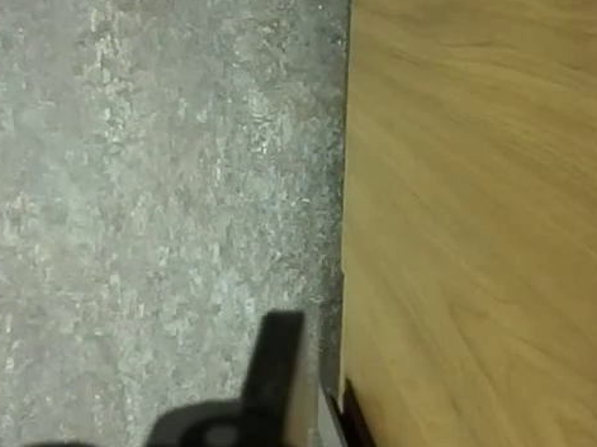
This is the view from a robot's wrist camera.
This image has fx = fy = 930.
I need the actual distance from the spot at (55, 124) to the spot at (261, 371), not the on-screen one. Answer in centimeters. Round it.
That's roughly 79 centimeters.
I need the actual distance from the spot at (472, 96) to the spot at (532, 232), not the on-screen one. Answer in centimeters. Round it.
That's roughly 11 centimeters.
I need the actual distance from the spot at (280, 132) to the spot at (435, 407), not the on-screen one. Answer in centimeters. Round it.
That's roughly 42 centimeters.
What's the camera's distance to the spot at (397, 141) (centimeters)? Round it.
It's 65 centimeters away.
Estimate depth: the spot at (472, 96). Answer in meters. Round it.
Roughly 0.47 meters from the viewpoint.
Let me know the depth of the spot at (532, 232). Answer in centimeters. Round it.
I'd estimate 38 centimeters.
